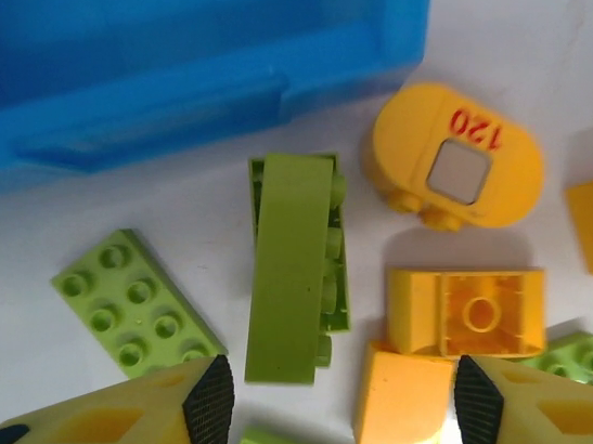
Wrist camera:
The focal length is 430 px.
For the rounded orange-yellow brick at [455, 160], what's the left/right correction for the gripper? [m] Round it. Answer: right: 0.04 m
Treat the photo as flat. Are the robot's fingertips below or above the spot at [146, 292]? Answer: below
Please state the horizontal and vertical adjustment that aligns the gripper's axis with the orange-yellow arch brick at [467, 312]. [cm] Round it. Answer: right: 5 cm, then down: 3 cm
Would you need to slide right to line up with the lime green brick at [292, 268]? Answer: no
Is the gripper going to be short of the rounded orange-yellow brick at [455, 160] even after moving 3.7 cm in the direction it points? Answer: yes
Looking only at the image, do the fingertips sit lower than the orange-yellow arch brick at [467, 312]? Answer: yes
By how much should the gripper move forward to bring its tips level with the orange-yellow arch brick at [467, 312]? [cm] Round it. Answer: 6 cm
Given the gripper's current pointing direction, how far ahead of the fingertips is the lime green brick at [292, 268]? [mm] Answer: 31 mm
